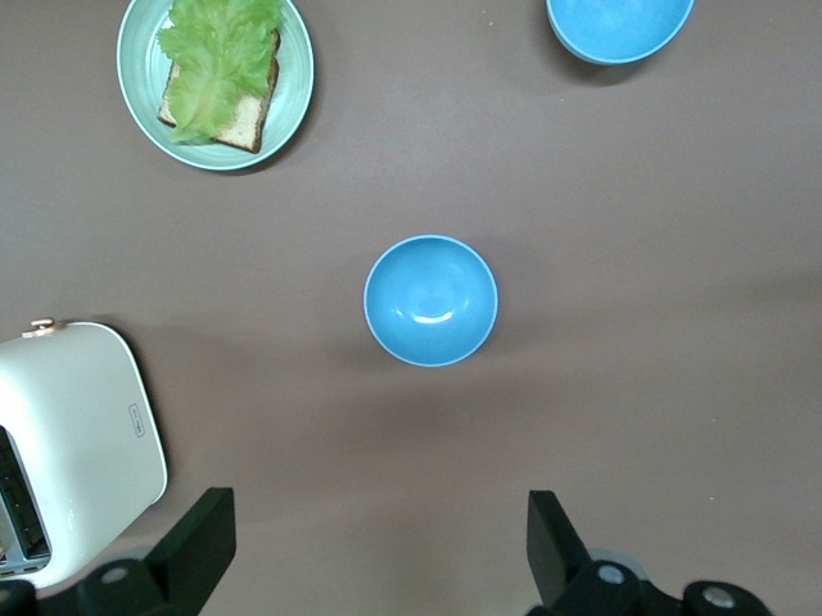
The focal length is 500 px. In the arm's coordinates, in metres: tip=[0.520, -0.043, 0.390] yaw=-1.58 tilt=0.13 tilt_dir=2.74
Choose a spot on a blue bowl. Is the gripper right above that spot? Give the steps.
Blue bowl: at (429, 298)
Spot straight below the gripper: (423, 297)
Error right in the picture ~ 0.007 m
Error up in the picture ~ -0.001 m
Picture right, in the arm's axes = (cos(yaw), sin(yaw)) = (cos(-1.58), sin(-1.58)) = (-0.009, -1.000)
Picture up, in the arm's axes = (-sin(yaw), cos(yaw)) = (1.000, -0.009)
Move = error right * picture right + error up * picture up = 0.007 * (-0.009, -1.000) + (-0.001) * (1.000, -0.009) = (-0.001, -0.007) m
Target = tip + move = (0.520, -0.043) + (-0.001, -0.007) = (0.519, -0.050) m
Distance to move = sqrt((-0.001)**2 + (-0.007)**2) = 0.007 m
Lined up (within 0.02 m)? 0.007 < 0.02, so yes
